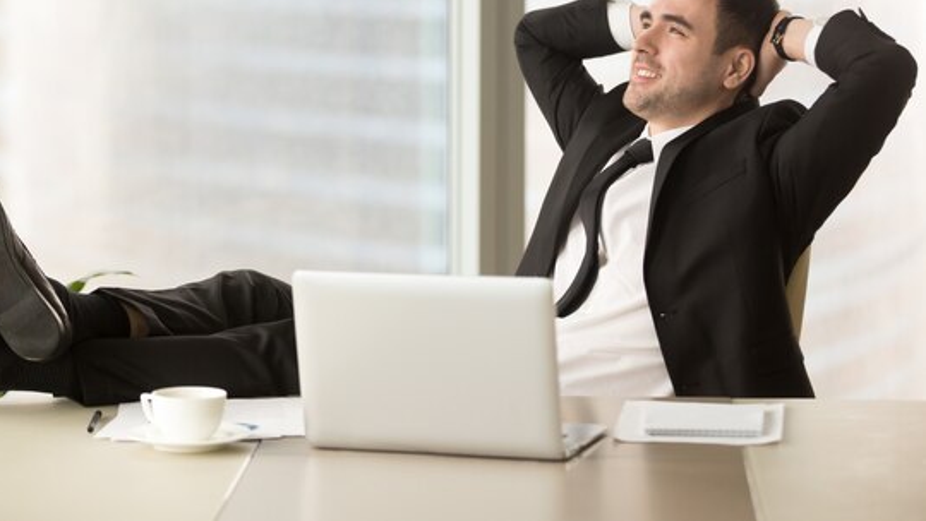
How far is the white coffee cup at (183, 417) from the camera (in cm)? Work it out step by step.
Edge pixels: (139, 399), (226, 399)
Real span ≈ 10.5 cm
Span in the image = 226 − 139 = 87 px
Focal length ≈ 3510 px
Depth = focal length × real span / span in the image = 3510 × 10.5 / 87 = 423.6 cm
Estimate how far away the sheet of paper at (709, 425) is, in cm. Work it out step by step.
Edge pixels: (615, 421), (784, 425)
Real span ≈ 21.1 cm
Span in the image = √((784 − 615)² + (425 − 421)²) = 169 px
Depth = focal length × real span / span in the image = 3510 × 21.1 / 169 = 438.2 cm
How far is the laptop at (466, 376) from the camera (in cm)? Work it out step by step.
Edge pixels: (304, 420), (605, 428)
Real span ≈ 36.0 cm
Span in the image = √((605 − 304)² + (428 − 420)²) = 301 px
Depth = focal length × real span / span in the image = 3510 × 36.0 / 301 = 419.8 cm
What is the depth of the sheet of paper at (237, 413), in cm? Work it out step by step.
Edge pixels: (101, 426), (304, 422)
Real span ≈ 25.7 cm
Span in the image = √((304 − 101)² + (426 − 422)²) = 203 px
Depth = focal length × real span / span in the image = 3510 × 25.7 / 203 = 444.4 cm
